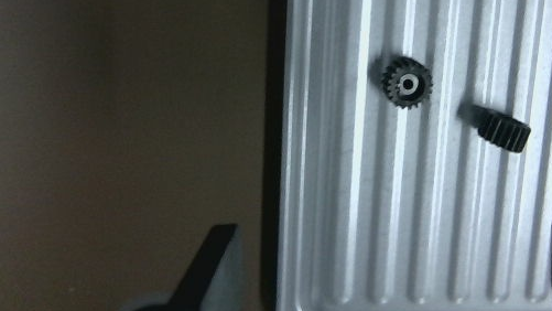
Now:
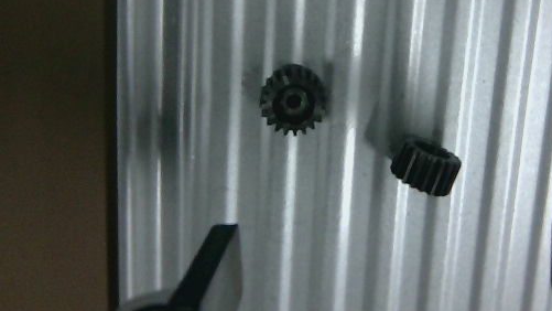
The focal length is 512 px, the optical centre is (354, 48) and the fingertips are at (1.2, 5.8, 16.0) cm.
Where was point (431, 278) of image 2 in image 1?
[502, 218]
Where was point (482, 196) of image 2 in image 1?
[541, 155]
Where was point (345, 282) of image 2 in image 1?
[438, 221]
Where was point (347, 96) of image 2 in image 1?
[443, 80]
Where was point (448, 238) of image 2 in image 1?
[516, 187]
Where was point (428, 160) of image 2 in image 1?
[510, 124]
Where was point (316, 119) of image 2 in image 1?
[425, 97]
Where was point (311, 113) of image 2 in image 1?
[421, 92]
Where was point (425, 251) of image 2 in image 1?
[498, 198]
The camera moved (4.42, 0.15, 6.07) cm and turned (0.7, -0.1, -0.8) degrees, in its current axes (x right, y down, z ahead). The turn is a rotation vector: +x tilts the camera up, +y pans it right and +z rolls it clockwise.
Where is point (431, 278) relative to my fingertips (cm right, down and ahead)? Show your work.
In image 1: (502, 218)
Lens distortion: small
Corrected for the turn = (502, 218) rotated by (-0.7, 0.1, 0.8) degrees = (501, 227)
Shift in x = 501 - 431 = 70 px
Pixels from centre = 501 - 354 = 147 px
Depth = (focal length * move right - pixels from centre * move ahead) / shift = (512 * 4.42 - 147 * 6.07) / 70 = (2263.04 - 892.29) / 70 = 1370.75 / 70 = 19.6 cm
Right of the camera = (x - centre x) * depth / focal length = (431 - 354) * 19.6 / 512 = 2.9 cm
Down from the camera = (y - centre y) * depth / focal length = (278 - 48) * 19.6 / 512 = 8.8 cm
Offset = (right, down, depth) - fingertips = (2.9, 8.8, 19.6) - (1.2, 5.8, 16.0) = (1.7, 3.0, 3.6) cm
If I closed now, would that point be between the fingertips? no
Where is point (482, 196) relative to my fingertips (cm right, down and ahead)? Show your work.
In image 1: (541, 155)
Lens distortion: small
Corrected for the turn = (541, 155) rotated by (-0.7, 0.1, 0.8) degrees = (541, 164)
Shift in x = 541 - 482 = 59 px
Pixels from centre = 541 - 354 = 187 px
Depth = (focal length * move right - pixels from centre * move ahead) / shift = (512 * 4.42 - 187 * 6.07) / 59 = (2263.04 - 1135.09) / 59 = 1127.95 / 59 = 19.1 cm
Right of the camera = (x - centre x) * depth / focal length = (482 - 354) * 19.1 / 512 = 4.8 cm
Down from the camera = (y - centre y) * depth / focal length = (196 - 48) * 19.1 / 512 = 5.5 cm
Offset = (right, down, depth) - fingertips = (4.8, 5.5, 19.1) - (1.2, 5.8, 16.0) = (3.6, -0.3, 3.1) cm
If I closed now, would that point be between the fingertips? no
